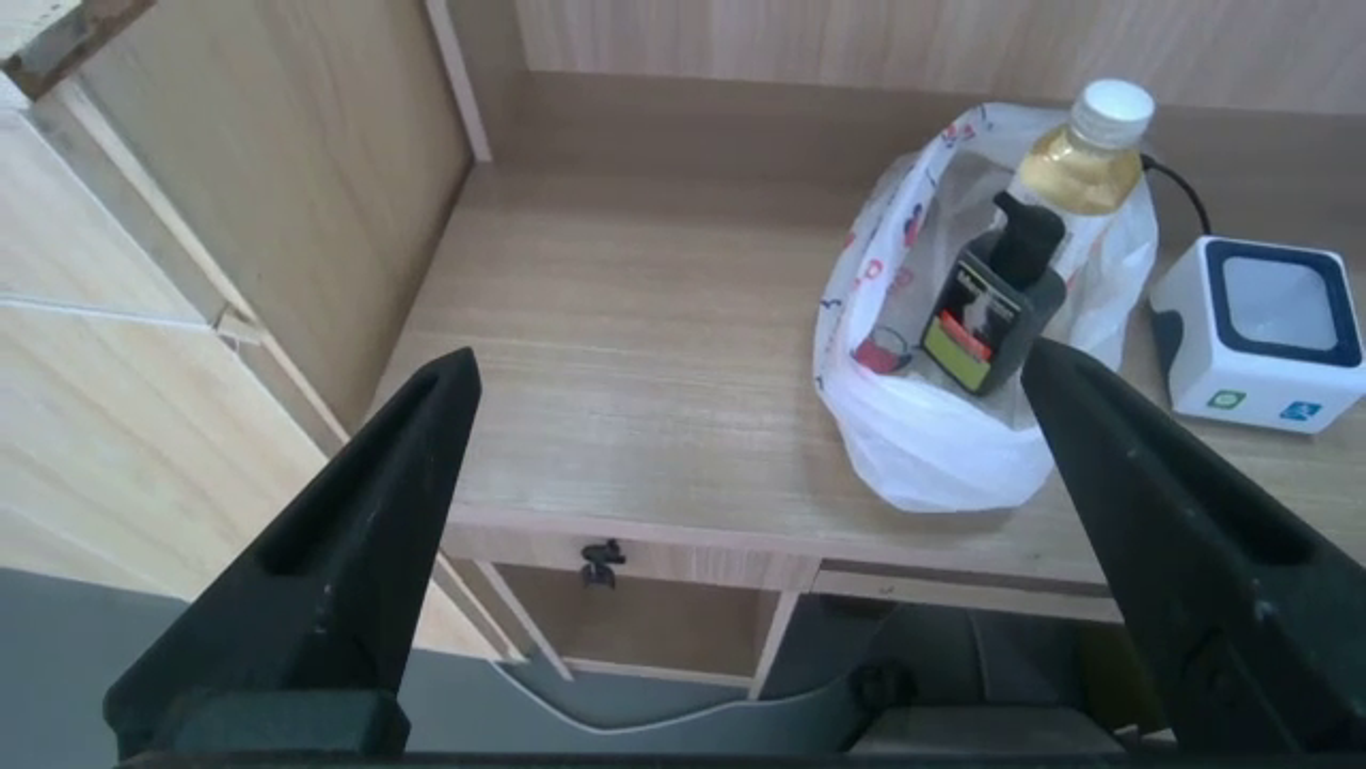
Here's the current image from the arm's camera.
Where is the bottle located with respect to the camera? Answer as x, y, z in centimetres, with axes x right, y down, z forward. (18.5, -6.0, 40.2)
